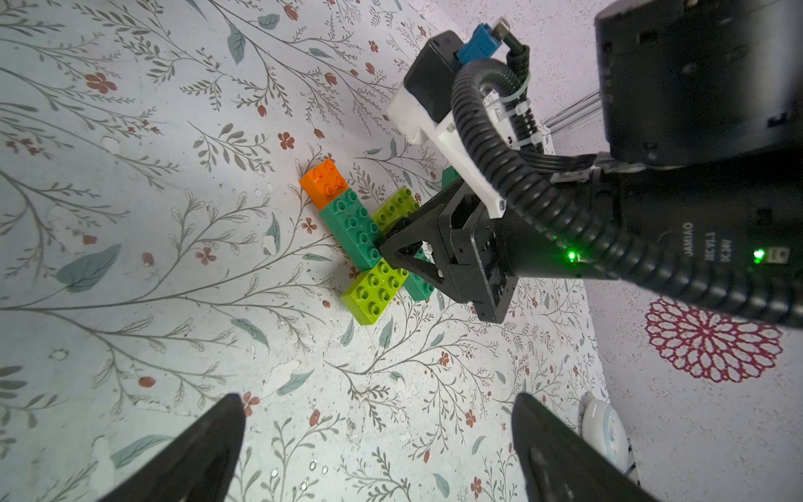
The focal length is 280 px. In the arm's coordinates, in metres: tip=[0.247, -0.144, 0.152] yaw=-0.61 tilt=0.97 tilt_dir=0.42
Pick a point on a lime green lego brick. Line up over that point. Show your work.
Lime green lego brick: at (366, 298)
Going straight down, the gripper lands at: (261, 376)
Gap right in the image ≈ 0.063 m
Gap up in the image ≈ 0.054 m
Image right, in the arm's axes = (cos(yaw), sin(yaw)) = (cos(-0.61), sin(-0.61)) = (0.820, -0.573)
Image up, in the arm's axes = (-sin(yaw), cos(yaw)) = (0.573, 0.820)
Move = gap right × image right + gap up × image up = 0.063 × (0.820, -0.573) + 0.054 × (0.573, 0.820) = (0.083, 0.008) m
Target = tip + move = (0.247, -0.144) + (0.083, 0.008) = (0.330, -0.136) m
Distance to move = √(0.083² + 0.008²) = 0.083 m
Already lined up (within 0.02 m)? 0.083 ≥ 0.02, so no
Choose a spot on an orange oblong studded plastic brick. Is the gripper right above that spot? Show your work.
Orange oblong studded plastic brick: at (322, 182)
Going straight down, the gripper lands at: (261, 376)
Gap right in the image ≈ 0.027 m
Gap up in the image ≈ 0.150 m
Image right, in the arm's axes = (cos(yaw), sin(yaw)) = (cos(-0.61), sin(-0.61)) = (0.820, -0.573)
Image up, in the arm's axes = (-sin(yaw), cos(yaw)) = (0.573, 0.820)
Move = gap right × image right + gap up × image up = 0.027 × (0.820, -0.573) + 0.150 × (0.573, 0.820) = (0.108, 0.108) m
Target = tip + move = (0.247, -0.144) + (0.108, 0.108) = (0.355, -0.036) m
Distance to move = √(0.108² + 0.108²) = 0.153 m
Lined up (within 0.02 m)? 0.153 ≥ 0.02, so no
